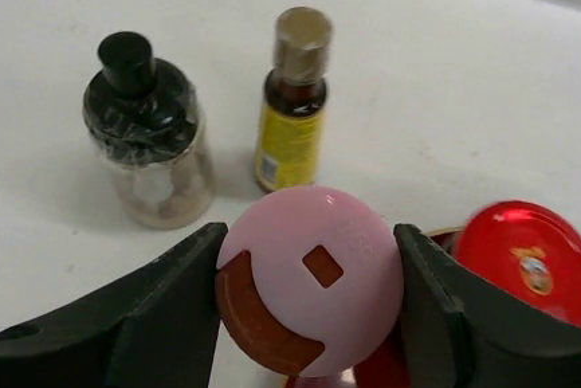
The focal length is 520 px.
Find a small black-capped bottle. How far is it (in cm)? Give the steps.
Location: (144, 120)
Opposite edges: (99, 152), (199, 106)
Size in pixels = √((199 − 99)² + (152 − 106)²) = 110 px
True size ≈ 5.6 cm
Depth = focal length × true size / size in pixels = 520 × 5.6 / 110 = 26.5 cm
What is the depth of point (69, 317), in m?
0.082
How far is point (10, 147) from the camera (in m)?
0.363
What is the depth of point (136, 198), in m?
0.312
